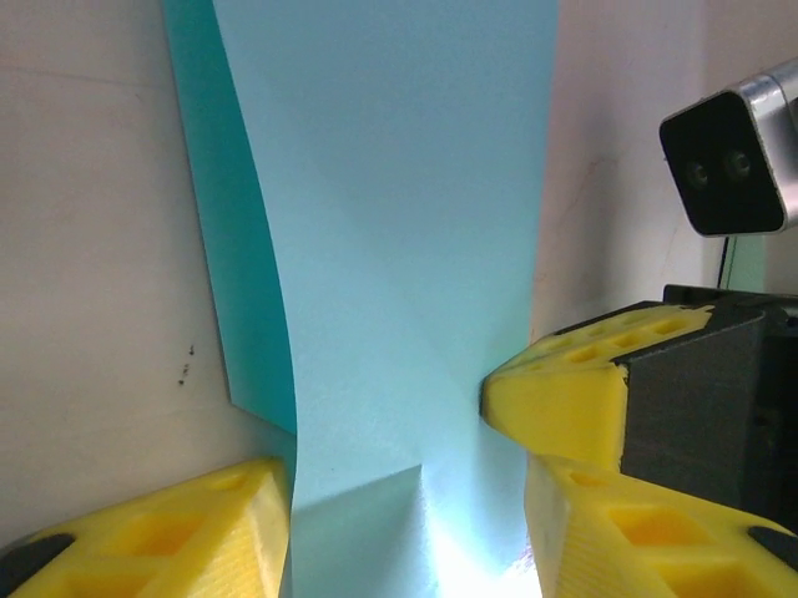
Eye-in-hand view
[request] Which way is the paper at (399, 249) from the fingertips, left or right, and how far?
[reply] Left: 0.2 cm.
[request] how much further forward from fingertips to the paper at (399, 249)
[reply] Approx. 3.5 cm.
